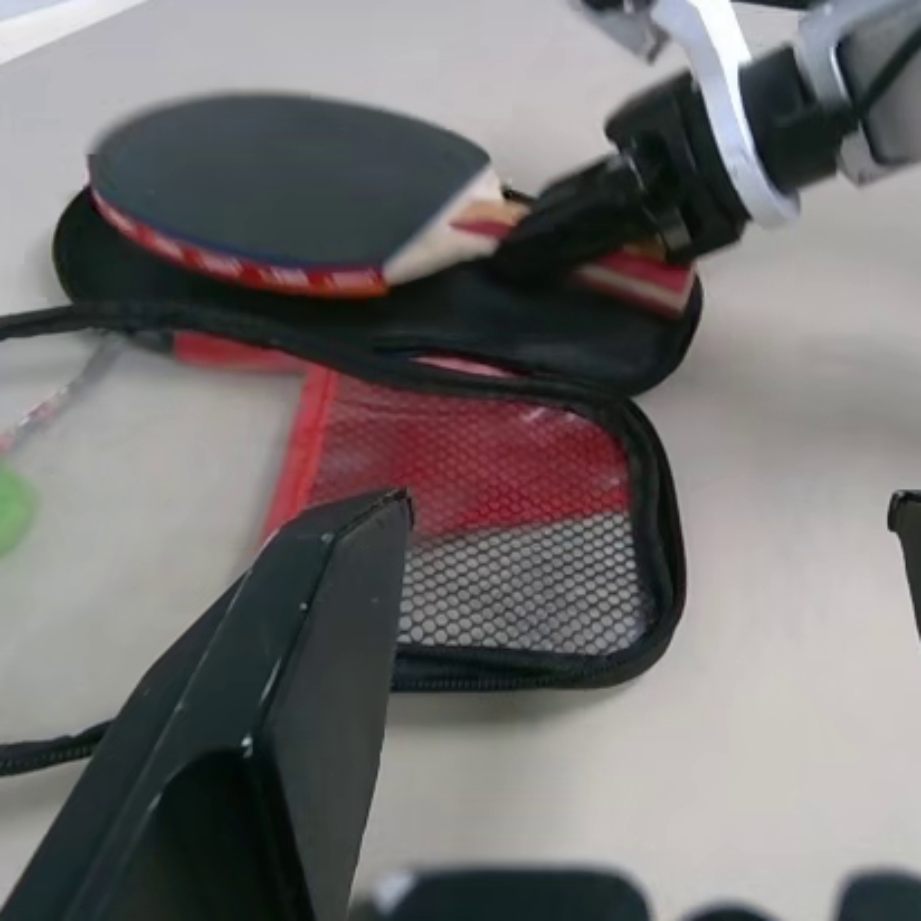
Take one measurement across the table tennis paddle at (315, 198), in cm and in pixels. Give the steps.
Real size ≈ 16.8 cm
Opposite edges: (91, 166), (511, 226)
Size in pixels = √((511 - 91)² + (226 - 166)²) = 424 px
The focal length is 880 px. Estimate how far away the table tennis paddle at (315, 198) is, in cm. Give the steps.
Distance from the camera = focal length · real size / size in pixels = 880 · 16.8 / 424 = 34.9 cm
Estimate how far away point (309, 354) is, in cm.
30.0
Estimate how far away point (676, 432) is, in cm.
31.7
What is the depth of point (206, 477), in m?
0.280
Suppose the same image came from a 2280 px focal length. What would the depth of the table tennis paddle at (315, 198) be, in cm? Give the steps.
Distance from the camera = focal length · real size / size in pixels = 2280 · 16.8 / 424 = 90.3 cm
